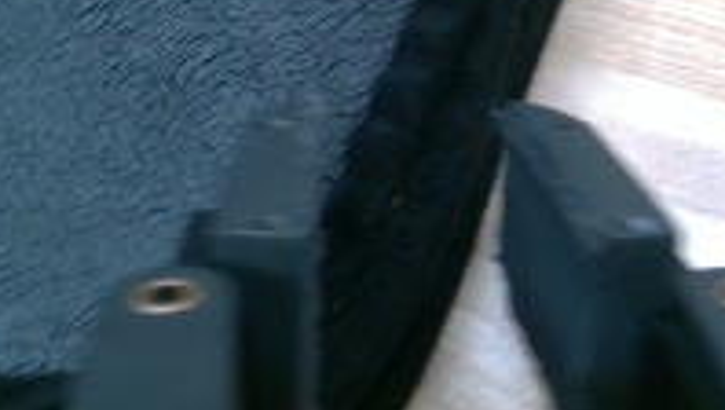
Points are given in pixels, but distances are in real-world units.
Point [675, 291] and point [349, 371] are 1.7 inches apart.
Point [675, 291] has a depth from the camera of 2.8 inches.
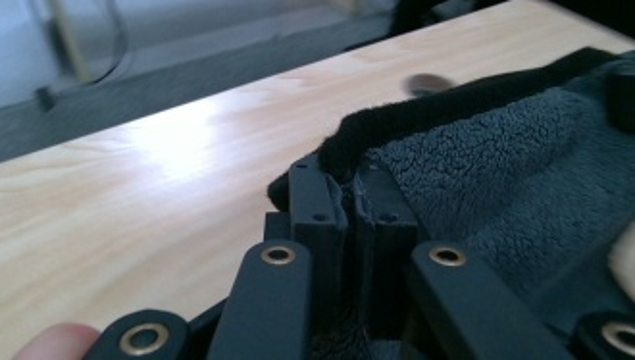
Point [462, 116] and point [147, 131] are 9.1 inches apart.
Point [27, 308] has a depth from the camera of 8.0 inches.
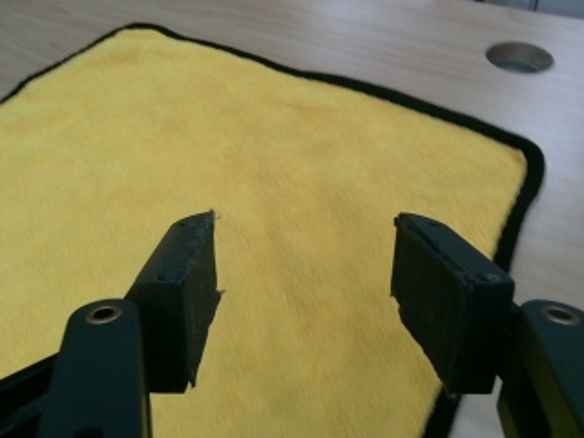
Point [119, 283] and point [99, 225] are 1.8 inches apart.
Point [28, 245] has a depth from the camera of 8.8 inches.
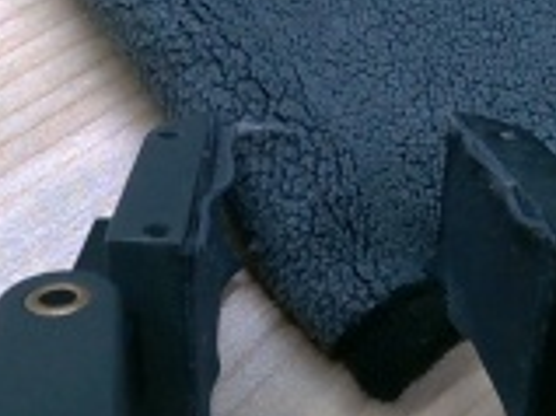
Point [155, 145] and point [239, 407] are 1.5 inches apart.
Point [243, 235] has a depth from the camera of 4.2 inches.
